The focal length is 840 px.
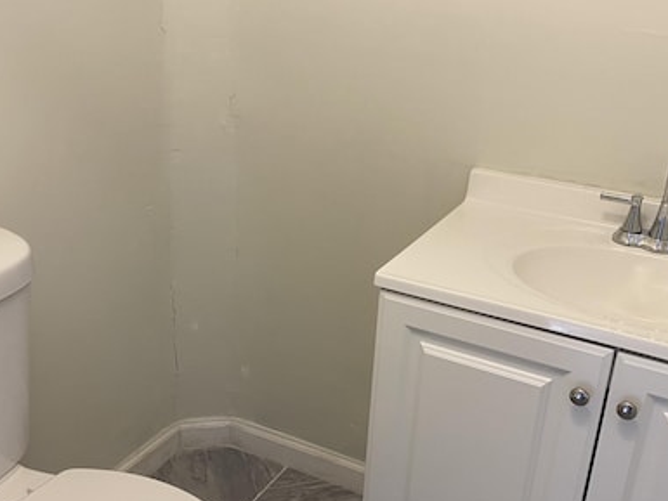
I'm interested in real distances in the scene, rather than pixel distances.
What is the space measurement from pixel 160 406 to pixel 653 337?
51.0 inches

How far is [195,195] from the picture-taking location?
6.51 ft

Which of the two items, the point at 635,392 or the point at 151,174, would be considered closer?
the point at 635,392

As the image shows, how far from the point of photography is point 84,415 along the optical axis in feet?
6.04

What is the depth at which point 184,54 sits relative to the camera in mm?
1869

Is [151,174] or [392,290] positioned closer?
[392,290]

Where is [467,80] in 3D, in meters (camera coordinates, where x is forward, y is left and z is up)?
(1.67, -0.26, 0.33)

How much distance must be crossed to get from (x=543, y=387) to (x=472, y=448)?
0.57 ft

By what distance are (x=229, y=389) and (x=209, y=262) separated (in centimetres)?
36

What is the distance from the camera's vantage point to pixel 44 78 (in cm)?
157

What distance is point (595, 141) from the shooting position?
1.60m

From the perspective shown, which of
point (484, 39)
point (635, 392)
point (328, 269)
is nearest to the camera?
point (635, 392)

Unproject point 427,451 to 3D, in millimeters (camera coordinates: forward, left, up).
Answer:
(1424, -160, -343)

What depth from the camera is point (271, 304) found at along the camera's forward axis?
2037mm

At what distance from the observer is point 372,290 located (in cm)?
188

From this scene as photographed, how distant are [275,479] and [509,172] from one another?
3.23 ft

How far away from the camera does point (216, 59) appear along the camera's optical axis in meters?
1.88

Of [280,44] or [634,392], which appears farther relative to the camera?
[280,44]

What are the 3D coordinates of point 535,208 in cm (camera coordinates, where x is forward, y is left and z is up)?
(166, -39, 8)

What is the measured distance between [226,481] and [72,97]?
1018 mm

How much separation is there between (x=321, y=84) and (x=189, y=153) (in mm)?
359

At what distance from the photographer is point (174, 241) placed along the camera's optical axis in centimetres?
202

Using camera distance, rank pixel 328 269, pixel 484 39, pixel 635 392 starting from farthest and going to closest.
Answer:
pixel 328 269 → pixel 484 39 → pixel 635 392
